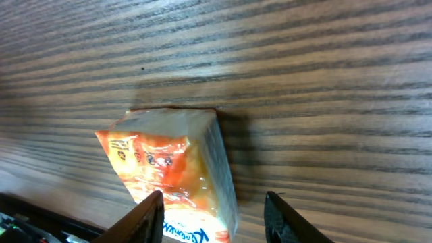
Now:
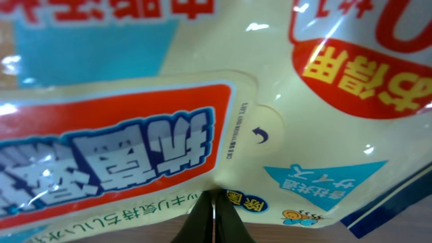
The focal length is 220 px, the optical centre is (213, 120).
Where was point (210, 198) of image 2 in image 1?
on the gripper
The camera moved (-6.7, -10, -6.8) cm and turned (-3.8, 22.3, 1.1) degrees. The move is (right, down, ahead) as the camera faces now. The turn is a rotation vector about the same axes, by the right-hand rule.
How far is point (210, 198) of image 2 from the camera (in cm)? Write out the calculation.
Same point in image 1: it moves with the camera, so can't triangulate
Depth ≈ 8.5 cm
